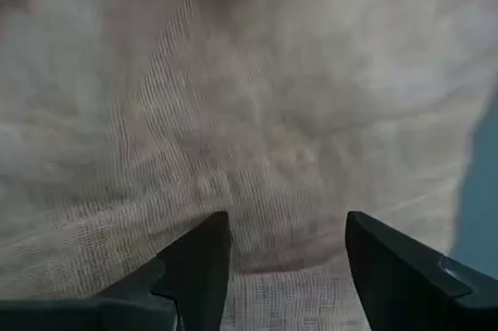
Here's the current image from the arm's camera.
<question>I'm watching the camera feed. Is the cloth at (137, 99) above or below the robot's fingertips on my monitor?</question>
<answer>above</answer>
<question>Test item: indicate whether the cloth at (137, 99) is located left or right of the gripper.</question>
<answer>left</answer>
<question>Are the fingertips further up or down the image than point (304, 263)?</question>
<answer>up</answer>
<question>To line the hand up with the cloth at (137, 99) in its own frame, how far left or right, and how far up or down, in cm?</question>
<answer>left 4.6 centimetres; up 3.9 centimetres</answer>
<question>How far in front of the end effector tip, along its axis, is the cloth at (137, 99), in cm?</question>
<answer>roughly 1.2 centimetres</answer>
